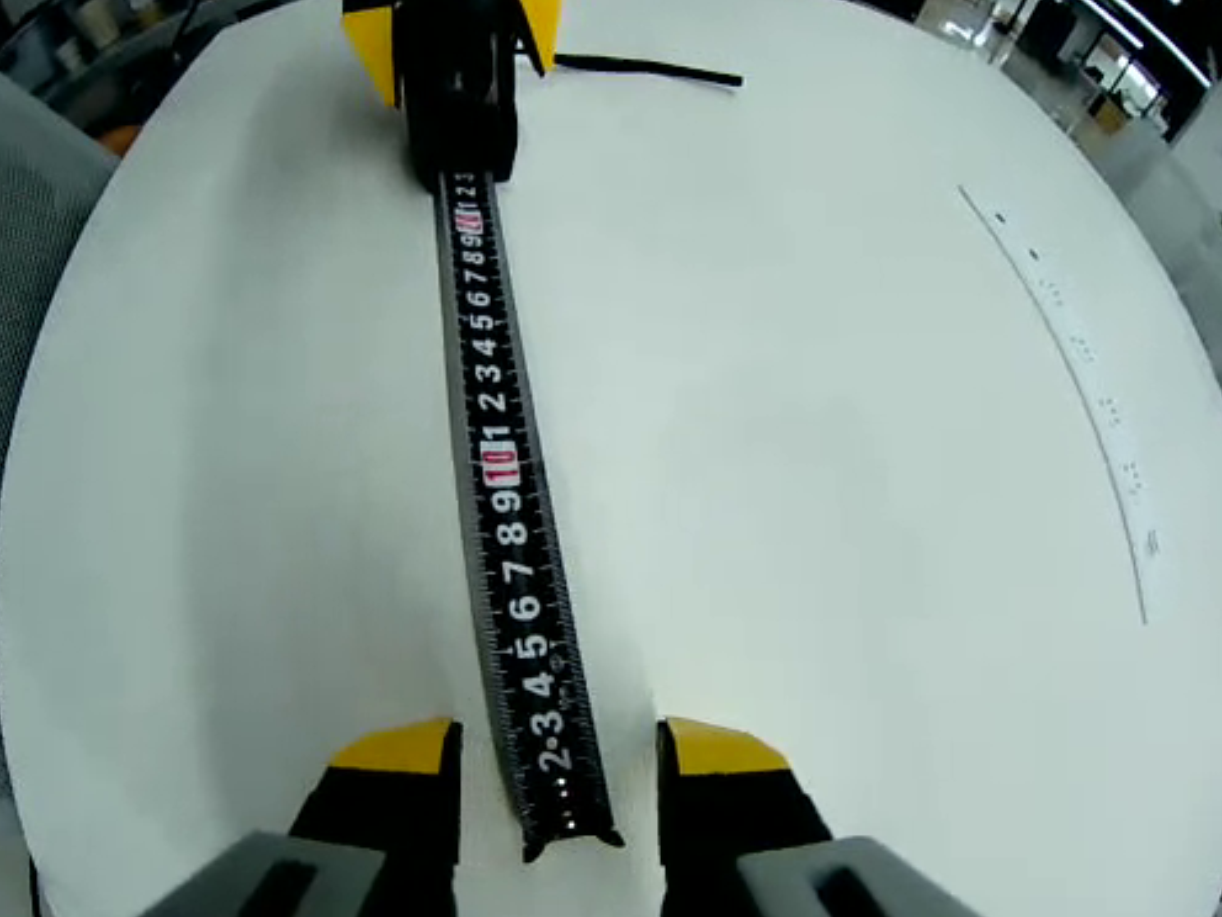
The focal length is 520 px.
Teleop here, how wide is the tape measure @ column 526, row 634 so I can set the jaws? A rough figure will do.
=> 1 in
